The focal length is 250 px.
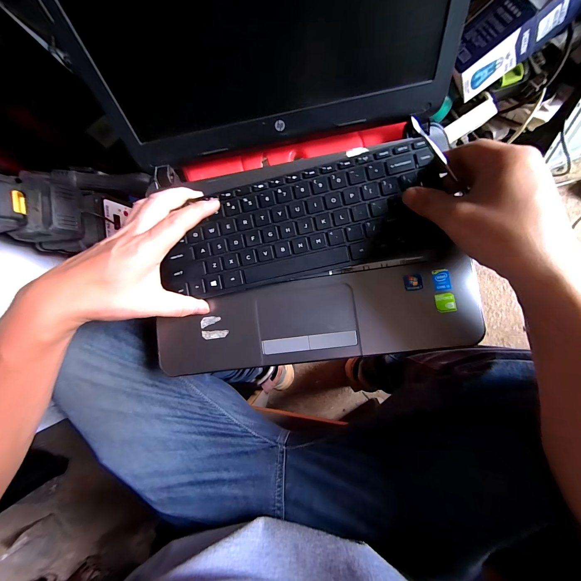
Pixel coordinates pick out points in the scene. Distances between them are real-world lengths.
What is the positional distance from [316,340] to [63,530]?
3.429 ft

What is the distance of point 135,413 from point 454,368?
416 millimetres

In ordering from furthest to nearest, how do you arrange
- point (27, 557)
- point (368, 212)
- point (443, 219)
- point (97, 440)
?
point (27, 557)
point (97, 440)
point (368, 212)
point (443, 219)

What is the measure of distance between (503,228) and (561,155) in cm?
66.7

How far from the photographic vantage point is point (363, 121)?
10.39 inches

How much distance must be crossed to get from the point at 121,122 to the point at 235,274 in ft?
0.621

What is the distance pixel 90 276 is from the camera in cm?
20.0

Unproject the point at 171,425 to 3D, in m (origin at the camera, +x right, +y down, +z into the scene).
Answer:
(-0.152, 0.173, 0.317)

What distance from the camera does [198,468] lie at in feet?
1.046

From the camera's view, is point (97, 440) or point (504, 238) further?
point (97, 440)

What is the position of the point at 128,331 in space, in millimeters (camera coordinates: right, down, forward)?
(-209, 53, 319)

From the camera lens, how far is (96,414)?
0.290 m

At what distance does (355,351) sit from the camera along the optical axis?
0.257m

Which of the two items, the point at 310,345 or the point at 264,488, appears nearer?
the point at 310,345

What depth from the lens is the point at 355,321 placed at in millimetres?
258

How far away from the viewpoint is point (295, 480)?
321 millimetres

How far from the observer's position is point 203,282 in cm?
26.0

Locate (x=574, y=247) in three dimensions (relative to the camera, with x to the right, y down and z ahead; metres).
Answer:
(0.701, -0.105, 0.611)

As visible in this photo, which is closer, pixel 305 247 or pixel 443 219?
pixel 443 219

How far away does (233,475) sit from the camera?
32.3 centimetres

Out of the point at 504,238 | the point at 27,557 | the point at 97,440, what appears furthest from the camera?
the point at 27,557

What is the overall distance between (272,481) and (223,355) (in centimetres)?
18.8

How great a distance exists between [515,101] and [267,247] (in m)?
0.612
